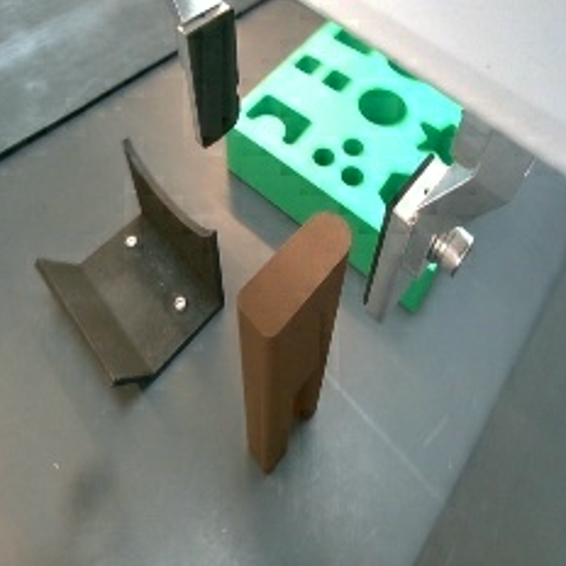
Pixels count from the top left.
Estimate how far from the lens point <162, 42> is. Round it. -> 51 cm
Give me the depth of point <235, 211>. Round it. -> 39 cm
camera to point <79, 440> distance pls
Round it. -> 28 cm
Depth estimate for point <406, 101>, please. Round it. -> 41 cm
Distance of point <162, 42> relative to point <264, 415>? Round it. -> 45 cm
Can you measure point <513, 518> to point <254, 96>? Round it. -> 35 cm
